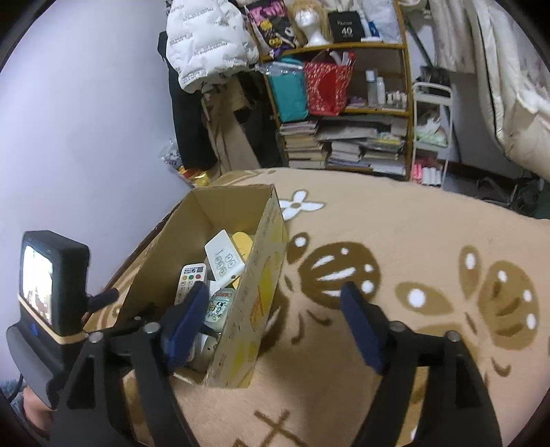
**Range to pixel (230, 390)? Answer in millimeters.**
About 201 mm.

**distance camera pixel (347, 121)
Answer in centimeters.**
About 95.5 cm.

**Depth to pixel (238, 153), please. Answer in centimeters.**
About 111.7 cm.

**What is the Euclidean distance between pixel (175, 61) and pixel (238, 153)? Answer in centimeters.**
About 62.4 cm.

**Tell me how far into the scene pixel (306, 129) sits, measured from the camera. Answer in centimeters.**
About 97.6 cm.

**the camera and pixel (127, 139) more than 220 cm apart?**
Nope.

